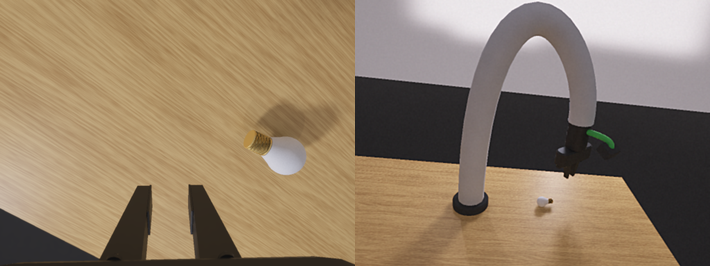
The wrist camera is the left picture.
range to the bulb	189 millimetres.
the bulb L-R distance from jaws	71 millimetres to the right.
